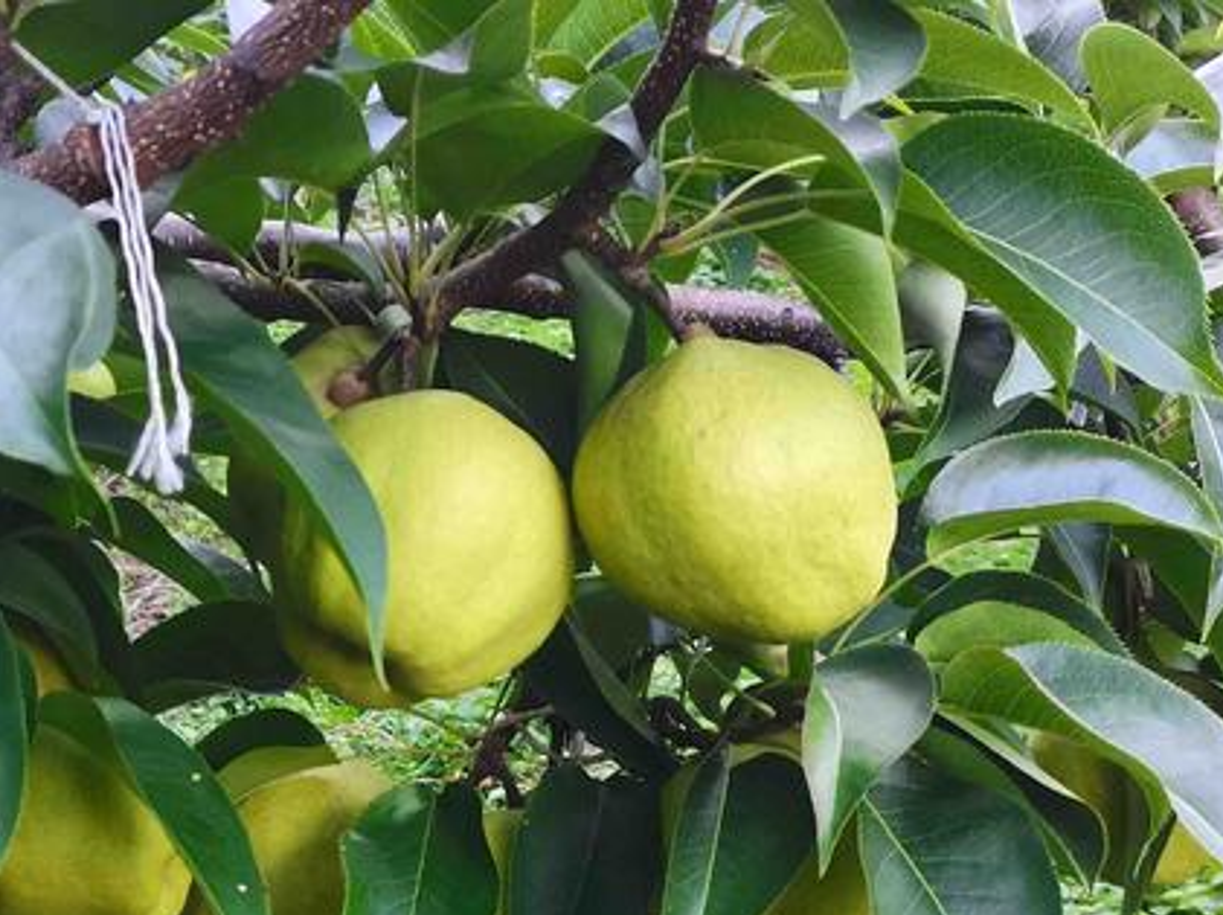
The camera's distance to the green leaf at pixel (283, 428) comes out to 77.0 cm.
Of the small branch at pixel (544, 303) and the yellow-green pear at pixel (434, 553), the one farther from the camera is the small branch.
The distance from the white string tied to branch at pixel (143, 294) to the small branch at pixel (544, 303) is 36.0 cm.
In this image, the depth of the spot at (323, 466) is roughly 76.8 cm.
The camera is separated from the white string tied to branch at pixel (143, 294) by 71.4 cm.
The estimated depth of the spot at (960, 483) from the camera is 94.6 cm.
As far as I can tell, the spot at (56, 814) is 87.9 cm from the camera.
